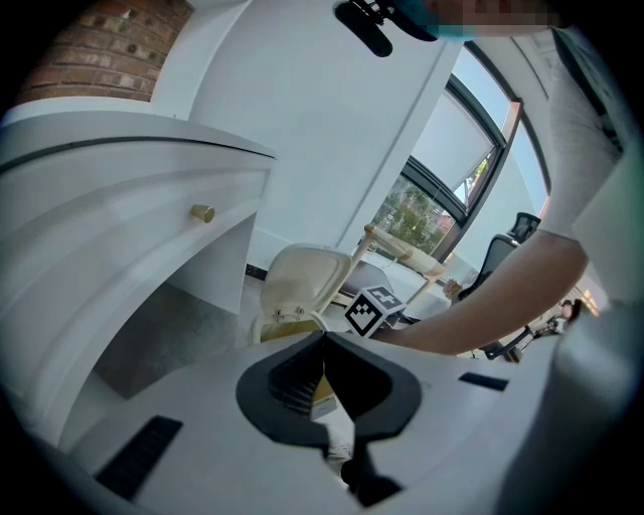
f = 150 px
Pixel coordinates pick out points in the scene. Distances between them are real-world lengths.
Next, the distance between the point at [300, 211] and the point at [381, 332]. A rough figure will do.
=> 695 mm
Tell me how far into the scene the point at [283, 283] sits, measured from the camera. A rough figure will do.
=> 319 mm
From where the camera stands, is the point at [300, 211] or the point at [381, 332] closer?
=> The point at [381, 332]
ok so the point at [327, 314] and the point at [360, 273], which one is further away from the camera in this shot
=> The point at [327, 314]
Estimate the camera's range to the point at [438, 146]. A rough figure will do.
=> 806 mm
